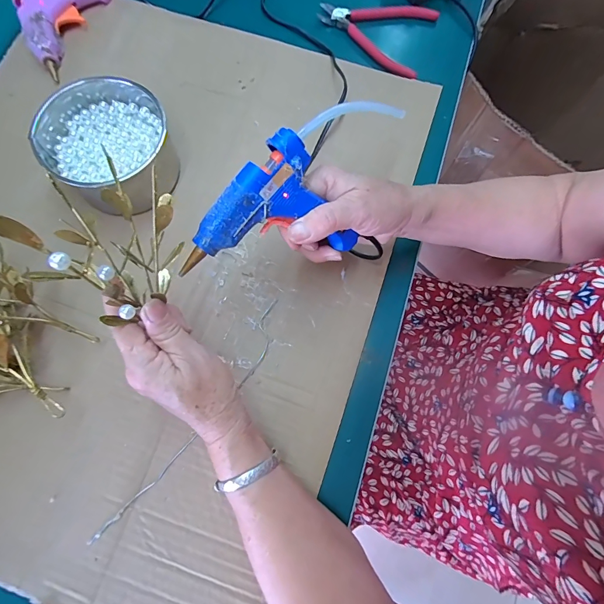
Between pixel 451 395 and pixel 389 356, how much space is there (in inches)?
4.70

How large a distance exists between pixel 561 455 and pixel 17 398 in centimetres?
44.6

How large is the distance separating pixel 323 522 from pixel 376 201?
25.2 centimetres

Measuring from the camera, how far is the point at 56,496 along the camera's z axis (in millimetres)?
310

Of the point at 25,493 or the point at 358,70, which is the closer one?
the point at 25,493

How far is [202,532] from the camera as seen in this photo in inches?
12.10

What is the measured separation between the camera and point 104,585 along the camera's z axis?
0.964 feet

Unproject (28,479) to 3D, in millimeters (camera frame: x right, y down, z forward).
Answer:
(-241, 157, 314)

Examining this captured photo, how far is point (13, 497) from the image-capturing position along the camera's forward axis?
309 mm

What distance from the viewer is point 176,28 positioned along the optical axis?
0.454 meters

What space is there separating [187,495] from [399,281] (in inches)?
11.26

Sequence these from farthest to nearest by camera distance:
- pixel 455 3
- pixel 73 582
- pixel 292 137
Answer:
pixel 455 3 > pixel 73 582 > pixel 292 137

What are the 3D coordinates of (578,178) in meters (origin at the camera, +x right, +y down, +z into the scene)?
(0.267, -0.119, 0.344)

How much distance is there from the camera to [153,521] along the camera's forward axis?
0.307 metres

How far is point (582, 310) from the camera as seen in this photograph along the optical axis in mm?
240

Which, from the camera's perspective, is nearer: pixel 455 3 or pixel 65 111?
pixel 65 111

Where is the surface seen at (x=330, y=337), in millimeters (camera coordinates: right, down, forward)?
(28, 35, 351)

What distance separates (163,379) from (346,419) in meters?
0.179

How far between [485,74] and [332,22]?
0.608 metres

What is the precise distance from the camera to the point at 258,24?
1.537 feet

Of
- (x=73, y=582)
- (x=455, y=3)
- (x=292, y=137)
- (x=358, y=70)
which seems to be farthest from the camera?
(x=455, y=3)

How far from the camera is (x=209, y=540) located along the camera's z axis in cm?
30.6

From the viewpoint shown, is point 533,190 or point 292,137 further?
point 533,190
